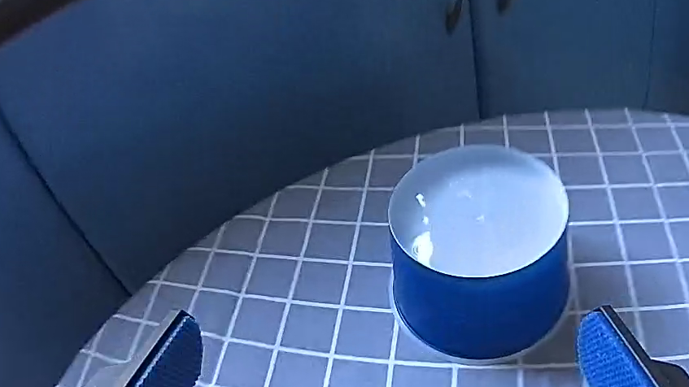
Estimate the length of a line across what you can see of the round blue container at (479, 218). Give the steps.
Actual size ≈ 9.1 cm
Edges: (477, 145), (480, 360)
Size in the image = sqrt((480 - 477)^2 + (360 - 145)^2) = 215 px
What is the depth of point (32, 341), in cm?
31.6
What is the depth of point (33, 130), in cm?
26.0
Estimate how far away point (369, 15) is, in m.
0.37
